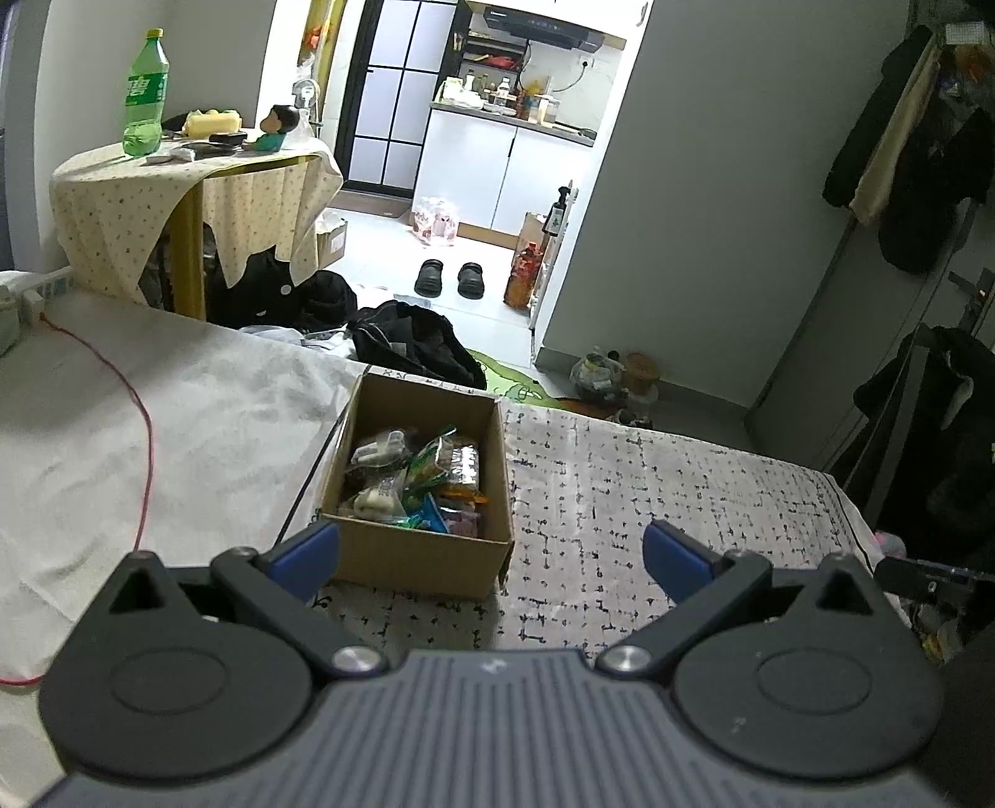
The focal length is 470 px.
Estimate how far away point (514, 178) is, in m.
2.36
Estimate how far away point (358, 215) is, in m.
2.57
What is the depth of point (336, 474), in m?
0.38
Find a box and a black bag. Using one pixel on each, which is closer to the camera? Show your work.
Box: at (420, 562), depth ≈ 36.1 cm
Black bag: at (423, 335), depth ≈ 129.2 cm
Compare the depths: 36.1 < 129.2
Closer to the camera: box
